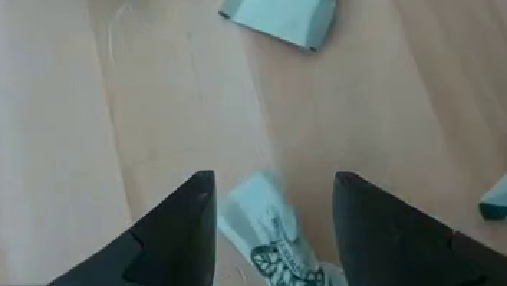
How far is the pale green-and-white packet seen at column 256, row 216 from my fingertips? Give it in cm. 1.6
